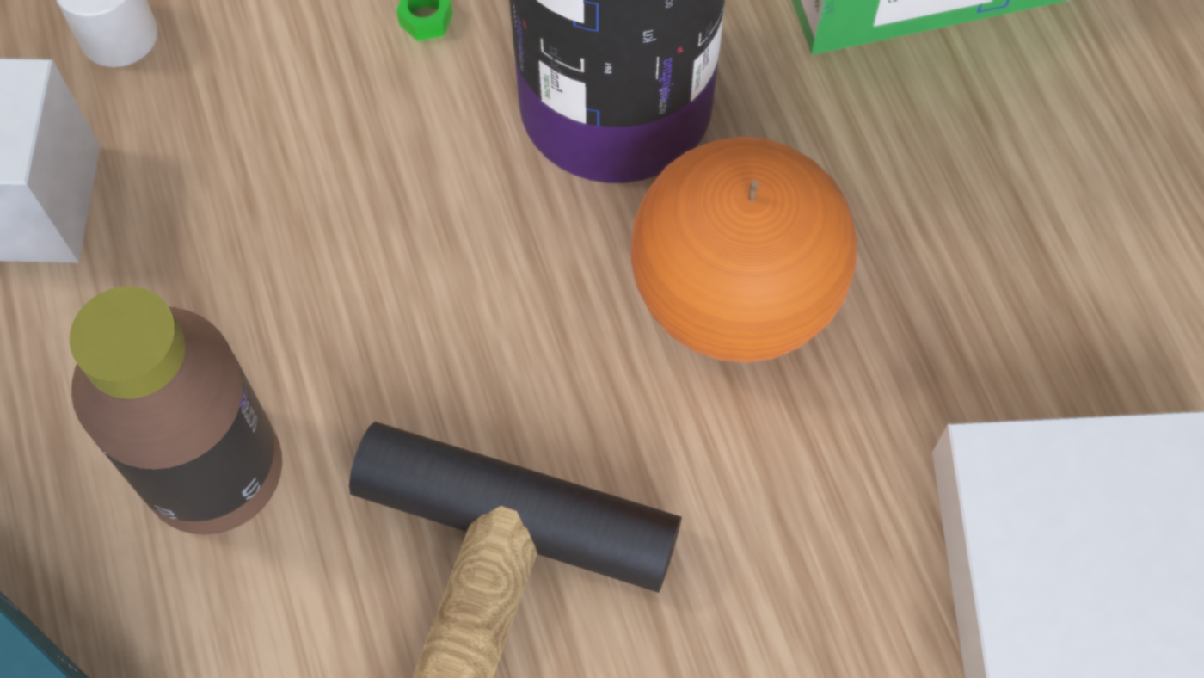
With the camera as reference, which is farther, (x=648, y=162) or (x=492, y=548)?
(x=648, y=162)

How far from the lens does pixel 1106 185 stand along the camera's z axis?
23.72 inches

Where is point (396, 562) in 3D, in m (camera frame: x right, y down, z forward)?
(-0.070, 0.076, 0.542)

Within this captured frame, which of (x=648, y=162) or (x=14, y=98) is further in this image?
(x=648, y=162)

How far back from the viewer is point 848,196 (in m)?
0.601

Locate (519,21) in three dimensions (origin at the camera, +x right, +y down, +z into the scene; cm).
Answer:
(-2.9, -10.9, 54.3)

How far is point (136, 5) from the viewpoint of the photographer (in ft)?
1.986

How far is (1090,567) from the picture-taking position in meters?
0.510

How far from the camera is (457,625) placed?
0.507 metres

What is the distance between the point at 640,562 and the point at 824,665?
0.072 metres

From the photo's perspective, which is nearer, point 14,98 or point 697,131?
point 14,98

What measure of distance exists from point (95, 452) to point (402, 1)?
211mm

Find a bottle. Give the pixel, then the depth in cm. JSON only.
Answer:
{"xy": [173, 410], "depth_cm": 46.8}

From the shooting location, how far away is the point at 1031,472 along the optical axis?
52.4 cm

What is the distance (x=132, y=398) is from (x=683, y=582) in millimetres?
194

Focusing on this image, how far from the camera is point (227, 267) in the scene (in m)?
0.589

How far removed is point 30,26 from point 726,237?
12.15 inches

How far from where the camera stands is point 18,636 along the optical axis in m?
0.461
